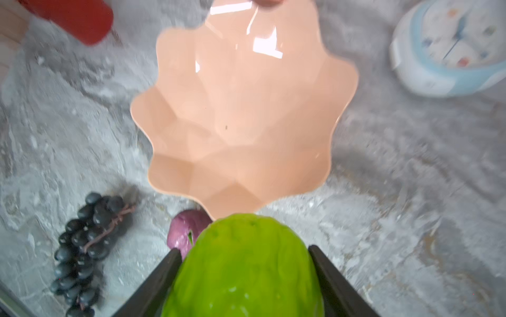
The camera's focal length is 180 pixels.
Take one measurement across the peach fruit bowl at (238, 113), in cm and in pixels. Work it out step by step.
Actual size ≈ 24.6 cm
Edges: (142, 130), (357, 73)
Size in pixels = √((357 - 142)² + (130 - 73)²) = 222 px
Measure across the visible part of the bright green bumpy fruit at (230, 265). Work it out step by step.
Actual size ≈ 5.8 cm
Edges: (181, 265), (313, 265)
Size in pixels = 313 - 181 = 132 px
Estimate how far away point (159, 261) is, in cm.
25.9
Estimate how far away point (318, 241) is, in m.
0.213
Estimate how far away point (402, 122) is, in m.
0.209
